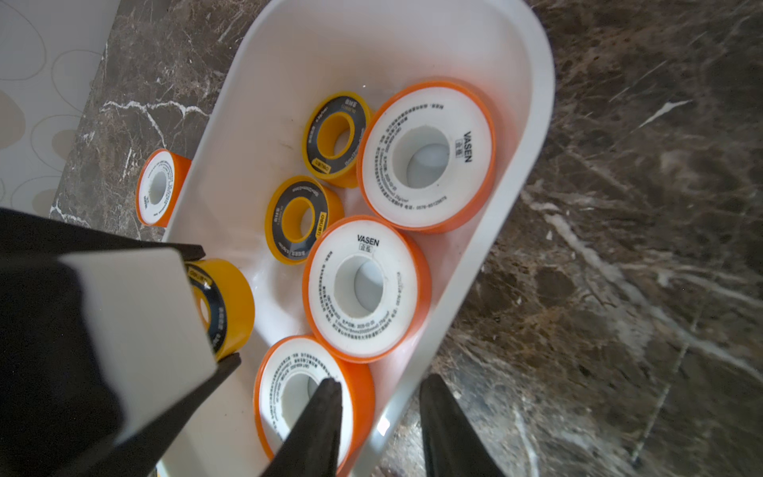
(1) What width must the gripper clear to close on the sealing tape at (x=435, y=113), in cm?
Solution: approx. 7.2 cm
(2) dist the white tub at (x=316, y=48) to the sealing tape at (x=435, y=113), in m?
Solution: approx. 0.085 m
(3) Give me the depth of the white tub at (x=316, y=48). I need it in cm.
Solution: approx. 16.0 cm
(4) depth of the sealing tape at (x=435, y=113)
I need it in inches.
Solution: approx. 5.3 in
